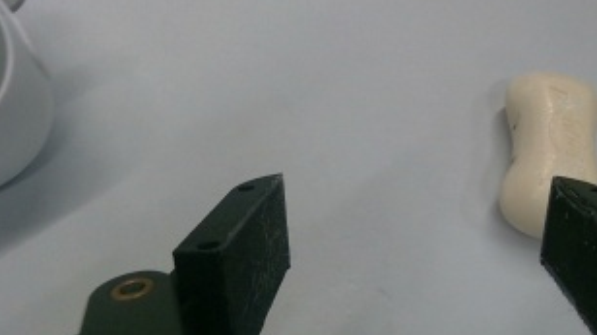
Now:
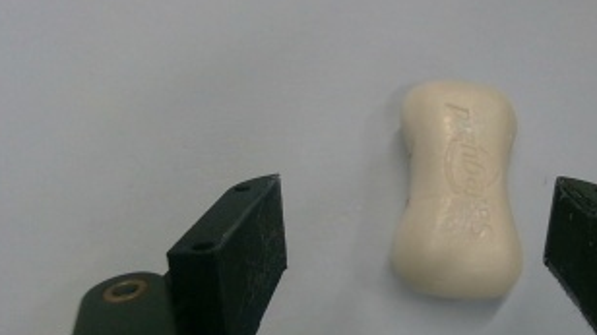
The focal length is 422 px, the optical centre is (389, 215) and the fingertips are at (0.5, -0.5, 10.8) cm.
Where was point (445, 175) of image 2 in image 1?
[549, 138]
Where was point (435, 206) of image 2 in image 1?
[541, 159]
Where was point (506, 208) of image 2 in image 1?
out of view
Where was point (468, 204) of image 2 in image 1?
[568, 161]
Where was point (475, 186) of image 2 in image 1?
[574, 149]
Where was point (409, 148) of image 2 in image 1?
[514, 120]
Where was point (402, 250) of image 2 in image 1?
[511, 194]
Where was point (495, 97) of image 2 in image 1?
[586, 86]
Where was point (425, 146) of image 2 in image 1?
[531, 116]
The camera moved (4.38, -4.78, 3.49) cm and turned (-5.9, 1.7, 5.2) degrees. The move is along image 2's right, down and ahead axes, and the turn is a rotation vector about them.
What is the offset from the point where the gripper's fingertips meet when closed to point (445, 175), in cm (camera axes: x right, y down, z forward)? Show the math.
Same point in image 1: (549, 138)
Lens distortion: small
With the camera's turn undone = (549, 138) rotated by (5.9, -1.7, -5.2) degrees = (529, 79)
Disparity in y = 79 − 175 = -96 px
Pixels from centre = 79 − 215 = -136 px
Depth = (focal length × move down − pixels from centre × move ahead) / disparity = (422 × (-4.78) − (-136) × 3.49) / (-96) = (-2017.16 − (-474.64)) / (-96) = -1542.52 / (-96) = 16.1 cm
Right of the camera = (x − centre x) × depth / focal length = (445 − 389) × 16.1 / 422 = 2.1 cm
Down from the camera = (y − centre y) × depth / focal length = (175 − 215) × 16.1 / 422 = -1.5 cm
Offset = (right, down, depth) − fingertips = (2.1, -1.5, 16.1) − (0.5, -0.5, 10.8) = (1.6, -1.0, 5.3) cm
Between the fingers? no
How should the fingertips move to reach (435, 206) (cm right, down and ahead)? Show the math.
Same point in image 1: (541, 159)
Lens distortion: small
With the camera's turn undone = (541, 159) rotated by (5.9, -1.7, -5.2) degrees = (522, 102)
Disparity in y = 102 − 206 = -104 px
Pixels from centre = 102 − 215 = -113 px
Depth = (focal length × move down − pixels from centre × move ahead) / disparity = (422 × (-4.78) − (-113) × 3.49) / (-104) = (-2017.16 − (-394.37)) / (-104) = -1622.79 / (-104) = 15.6 cm
Right of the camera = (x − centre x) × depth / focal length = (435 − 389) × 15.6 / 422 = 1.7 cm
Down from the camera = (y − centre y) × depth / focal length = (206 − 215) × 15.6 / 422 = -0.3 cm
Offset = (right, down, depth) − fingertips = (1.7, -0.3, 15.6) − (0.5, -0.5, 10.8) = (1.2, 0.2, 4.8) cm
Between the fingers? no
